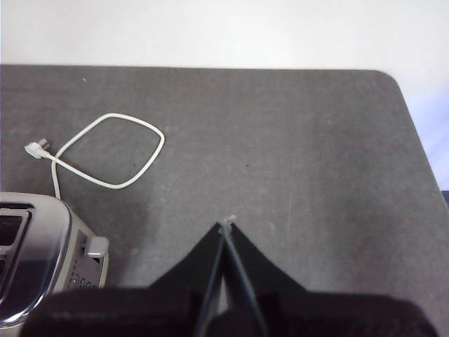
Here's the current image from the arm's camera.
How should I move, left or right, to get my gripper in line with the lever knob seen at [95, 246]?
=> Left.
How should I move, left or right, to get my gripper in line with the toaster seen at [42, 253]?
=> Left.
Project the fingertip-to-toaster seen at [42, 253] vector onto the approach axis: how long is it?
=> Around 182 millimeters.
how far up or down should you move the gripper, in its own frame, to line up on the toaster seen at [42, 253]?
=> 145 millimeters down.
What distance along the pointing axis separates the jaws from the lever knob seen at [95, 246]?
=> Around 227 millimeters.
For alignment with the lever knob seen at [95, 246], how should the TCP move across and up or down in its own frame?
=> 171 millimeters to the left, 169 millimeters down.
